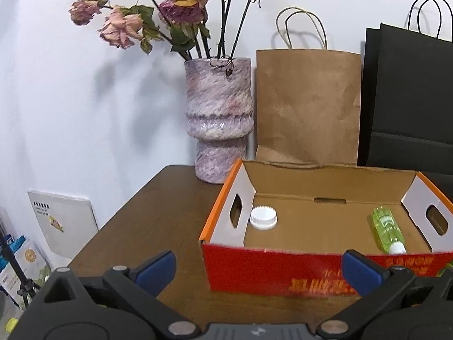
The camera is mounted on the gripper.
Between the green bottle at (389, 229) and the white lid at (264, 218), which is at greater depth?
white lid
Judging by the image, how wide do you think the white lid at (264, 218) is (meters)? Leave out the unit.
0.041
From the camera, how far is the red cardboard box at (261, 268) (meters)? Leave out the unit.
0.241
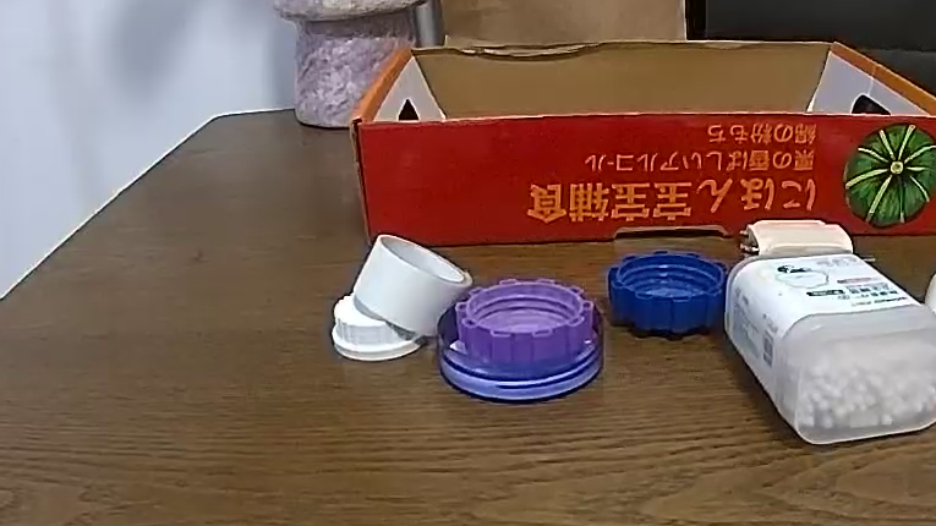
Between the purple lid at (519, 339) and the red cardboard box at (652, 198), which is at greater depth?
red cardboard box
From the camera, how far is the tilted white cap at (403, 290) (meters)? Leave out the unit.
0.370
